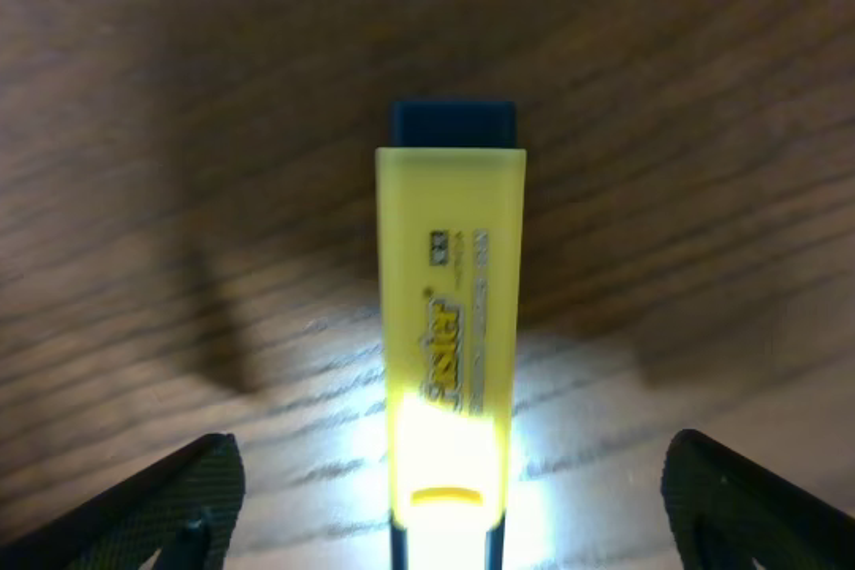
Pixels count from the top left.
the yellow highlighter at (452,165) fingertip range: 55 millimetres
